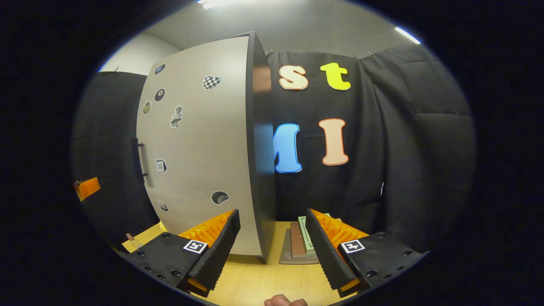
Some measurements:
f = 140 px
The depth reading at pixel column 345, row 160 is 74.6 cm.
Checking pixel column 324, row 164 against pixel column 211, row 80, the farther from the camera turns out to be pixel column 324, row 164.
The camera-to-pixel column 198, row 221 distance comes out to 28.3 cm.
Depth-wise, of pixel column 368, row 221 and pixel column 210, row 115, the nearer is pixel column 210, row 115.
